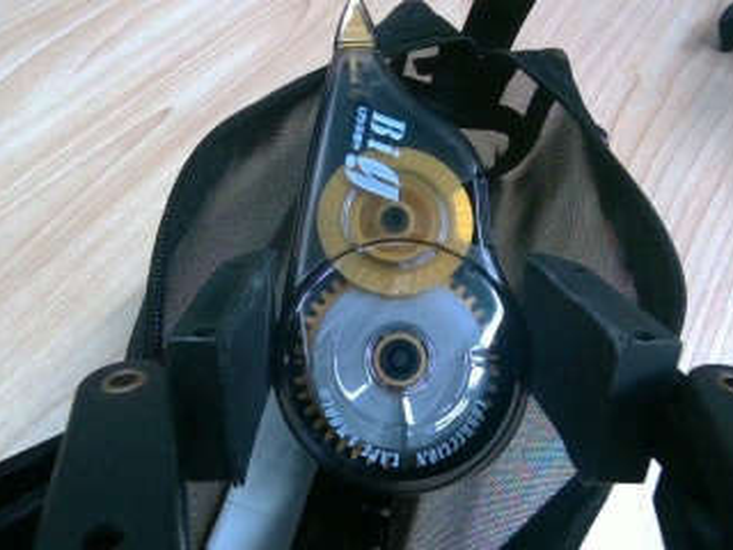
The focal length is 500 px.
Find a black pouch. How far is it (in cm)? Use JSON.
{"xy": [486, 88], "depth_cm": 15.8}
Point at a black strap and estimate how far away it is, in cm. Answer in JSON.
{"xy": [495, 28], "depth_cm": 15.4}
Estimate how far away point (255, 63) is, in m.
0.23
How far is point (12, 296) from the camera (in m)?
0.17
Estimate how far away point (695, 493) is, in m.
0.06
